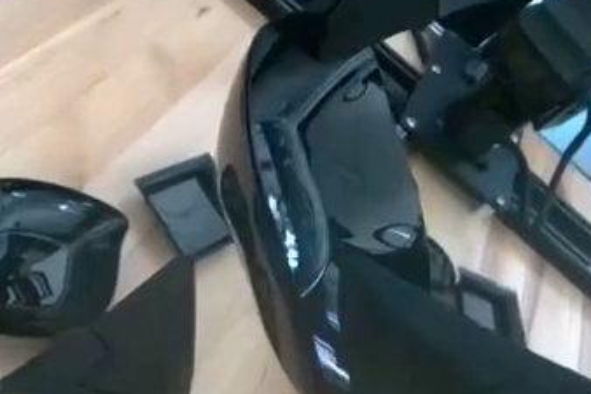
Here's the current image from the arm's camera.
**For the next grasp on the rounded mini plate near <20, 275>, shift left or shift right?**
left

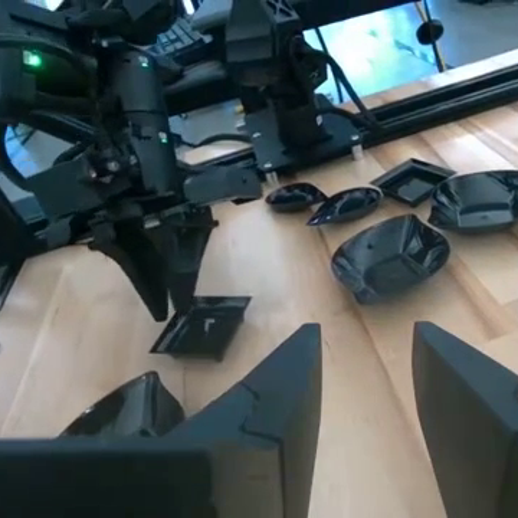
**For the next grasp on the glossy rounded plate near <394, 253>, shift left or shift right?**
right

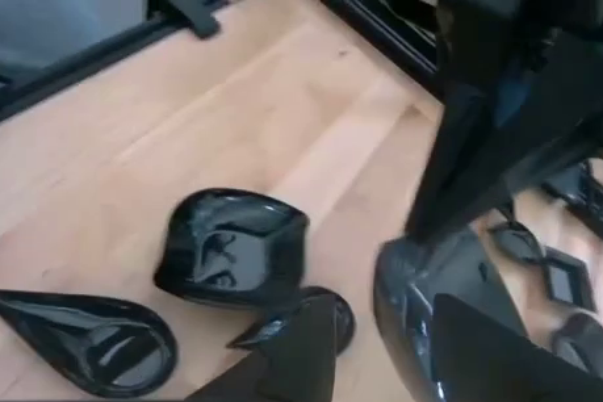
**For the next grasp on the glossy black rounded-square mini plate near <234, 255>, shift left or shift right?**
left

